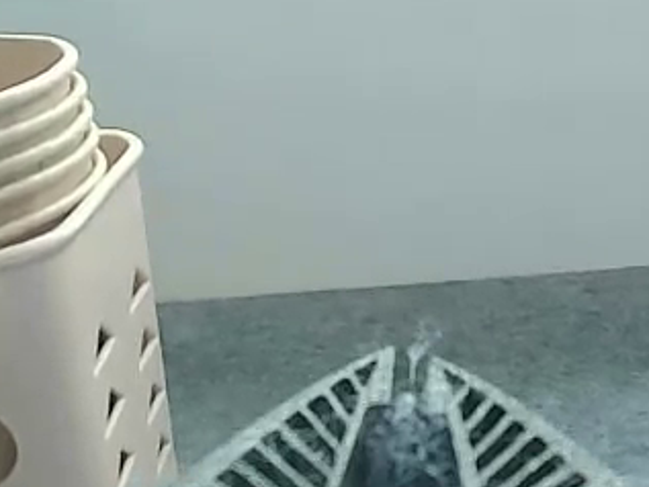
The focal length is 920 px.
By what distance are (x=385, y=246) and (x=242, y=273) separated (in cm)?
7.6

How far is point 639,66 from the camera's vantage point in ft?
1.458

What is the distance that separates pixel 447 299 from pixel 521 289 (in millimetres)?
40

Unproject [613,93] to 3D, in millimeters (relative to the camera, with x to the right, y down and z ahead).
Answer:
(146, -76, 451)

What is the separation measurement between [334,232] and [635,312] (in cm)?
16.0

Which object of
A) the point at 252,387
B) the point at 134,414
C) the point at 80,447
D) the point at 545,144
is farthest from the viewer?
the point at 545,144

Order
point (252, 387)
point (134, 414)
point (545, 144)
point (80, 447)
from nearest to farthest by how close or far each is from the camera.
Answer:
point (80, 447)
point (134, 414)
point (252, 387)
point (545, 144)

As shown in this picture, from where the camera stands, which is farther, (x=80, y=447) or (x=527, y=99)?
(x=527, y=99)

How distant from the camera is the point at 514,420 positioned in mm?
118

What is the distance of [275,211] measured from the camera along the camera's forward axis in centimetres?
48.1

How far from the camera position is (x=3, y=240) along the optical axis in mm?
184

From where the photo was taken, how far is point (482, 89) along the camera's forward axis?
451mm

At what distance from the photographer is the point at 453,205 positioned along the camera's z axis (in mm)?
479

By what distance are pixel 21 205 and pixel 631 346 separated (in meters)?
0.315

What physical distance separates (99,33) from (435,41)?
155 millimetres

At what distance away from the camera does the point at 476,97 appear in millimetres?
453

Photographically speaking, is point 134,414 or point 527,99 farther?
point 527,99

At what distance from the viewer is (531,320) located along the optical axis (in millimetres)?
452

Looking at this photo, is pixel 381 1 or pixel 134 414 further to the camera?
pixel 381 1

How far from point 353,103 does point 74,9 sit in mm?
132

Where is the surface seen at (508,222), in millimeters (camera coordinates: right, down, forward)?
(98, -11, 484)

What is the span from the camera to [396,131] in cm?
46.1

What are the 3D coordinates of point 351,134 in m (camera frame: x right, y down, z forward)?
(0.013, -0.055, 0.462)
